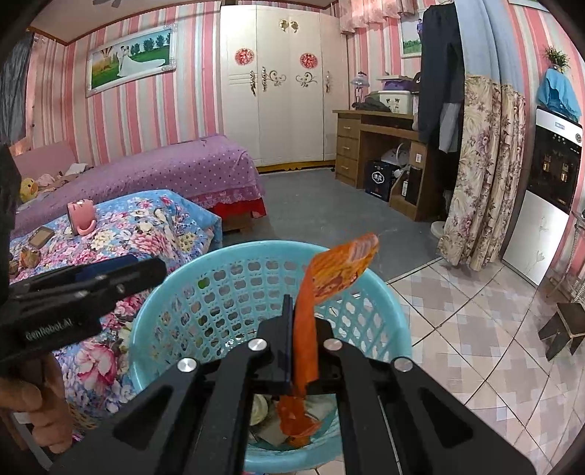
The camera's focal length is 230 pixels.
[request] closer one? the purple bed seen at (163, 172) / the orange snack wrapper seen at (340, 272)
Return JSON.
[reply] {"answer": "orange snack wrapper"}
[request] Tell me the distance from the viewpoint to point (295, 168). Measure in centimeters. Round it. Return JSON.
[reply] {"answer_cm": 267}
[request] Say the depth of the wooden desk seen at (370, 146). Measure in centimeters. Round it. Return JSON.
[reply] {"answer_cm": 184}
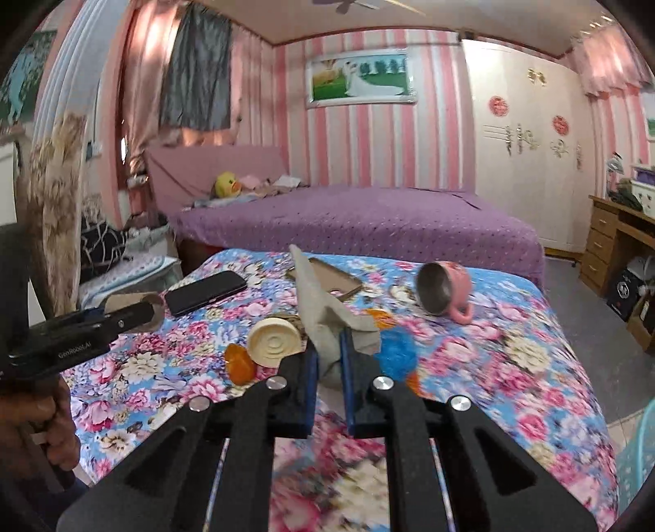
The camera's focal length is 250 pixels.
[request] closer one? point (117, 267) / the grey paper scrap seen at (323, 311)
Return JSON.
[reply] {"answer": "grey paper scrap seen at (323, 311)"}
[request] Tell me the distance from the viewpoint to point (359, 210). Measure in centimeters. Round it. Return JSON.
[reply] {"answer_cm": 122}
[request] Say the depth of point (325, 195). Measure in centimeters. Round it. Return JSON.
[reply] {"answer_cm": 186}
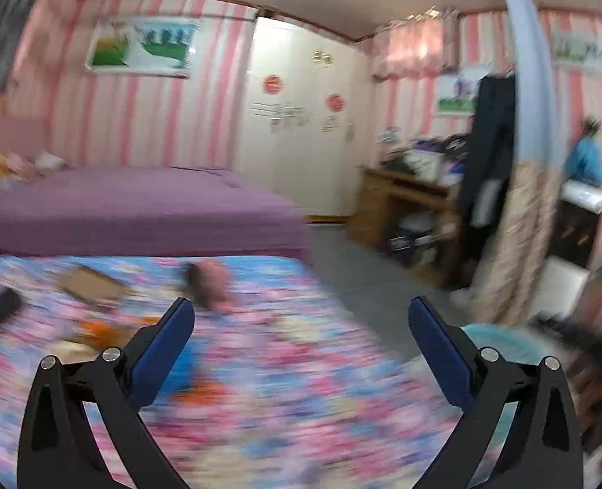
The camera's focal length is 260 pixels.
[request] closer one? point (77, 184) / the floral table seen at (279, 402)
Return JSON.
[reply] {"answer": "floral table seen at (279, 402)"}
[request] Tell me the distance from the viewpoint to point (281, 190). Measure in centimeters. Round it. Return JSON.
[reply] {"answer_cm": 263}
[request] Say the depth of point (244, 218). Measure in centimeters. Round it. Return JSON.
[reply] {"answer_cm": 109}
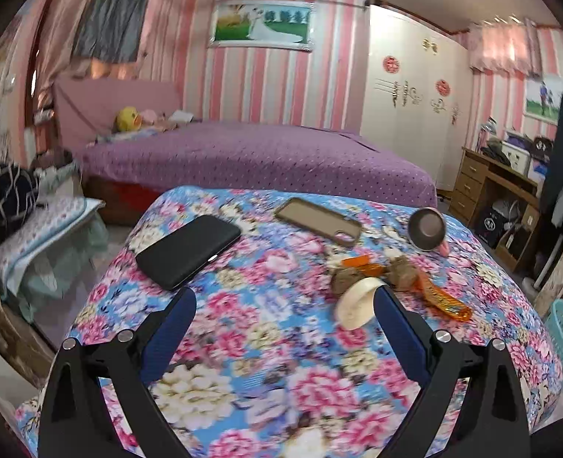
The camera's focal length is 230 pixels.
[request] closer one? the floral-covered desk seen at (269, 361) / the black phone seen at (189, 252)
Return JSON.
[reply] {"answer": "floral-covered desk"}
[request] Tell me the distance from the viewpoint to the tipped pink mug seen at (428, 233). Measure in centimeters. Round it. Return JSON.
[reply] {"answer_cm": 36}
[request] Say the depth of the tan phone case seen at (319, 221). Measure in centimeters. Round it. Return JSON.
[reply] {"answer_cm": 40}
